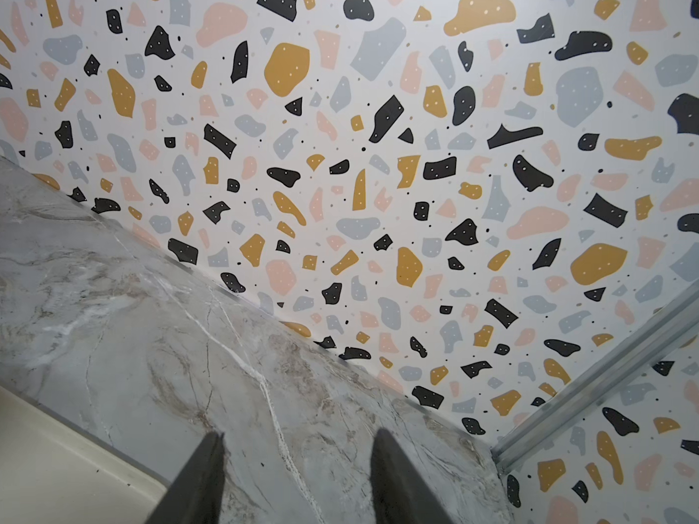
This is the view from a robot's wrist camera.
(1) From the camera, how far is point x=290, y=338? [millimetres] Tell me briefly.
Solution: The distance from the camera to point x=290, y=338 is 544 millimetres.
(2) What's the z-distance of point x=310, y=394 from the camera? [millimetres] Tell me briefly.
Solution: The range from the camera to point x=310, y=394 is 480 millimetres.
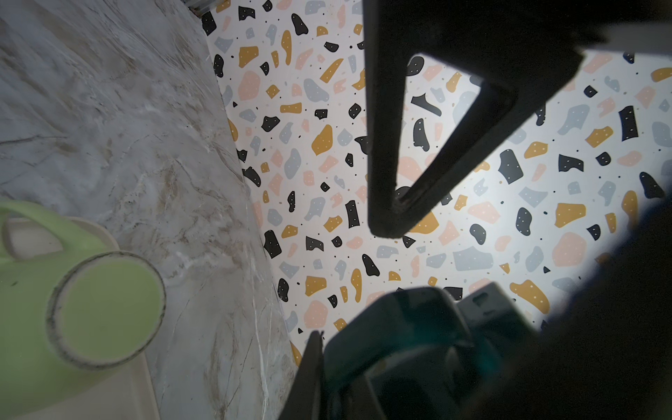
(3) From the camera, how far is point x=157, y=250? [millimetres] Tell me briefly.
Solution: The distance from the camera to point x=157, y=250 is 273 millimetres.
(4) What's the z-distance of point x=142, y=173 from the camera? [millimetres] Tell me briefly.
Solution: The range from the camera to point x=142, y=173 is 283 millimetres.
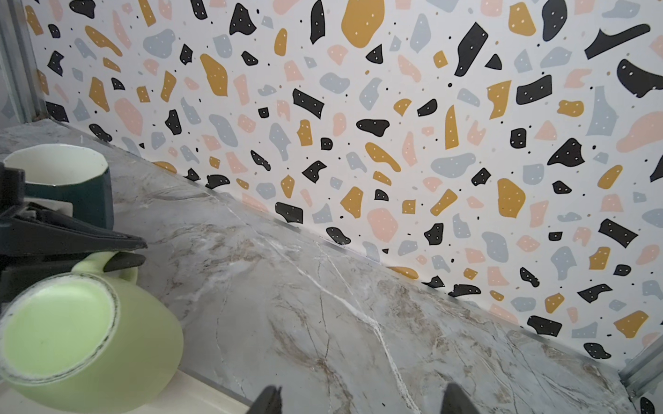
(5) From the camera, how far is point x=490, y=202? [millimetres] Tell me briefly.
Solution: The distance from the camera to point x=490, y=202 is 474 millimetres.
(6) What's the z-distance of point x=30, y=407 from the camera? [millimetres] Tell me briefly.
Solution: The range from the camera to point x=30, y=407 is 288 millimetres.
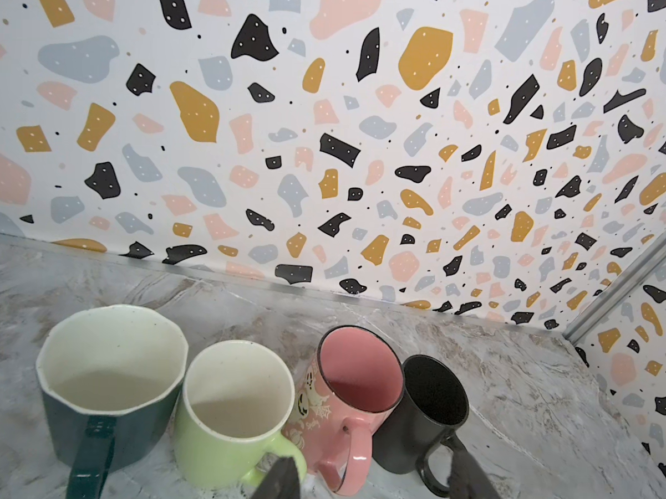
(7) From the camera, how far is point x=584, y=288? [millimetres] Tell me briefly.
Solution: The distance from the camera to point x=584, y=288 is 731 millimetres.
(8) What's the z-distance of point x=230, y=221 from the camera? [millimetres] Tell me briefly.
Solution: The range from the camera to point x=230, y=221 is 507 millimetres.
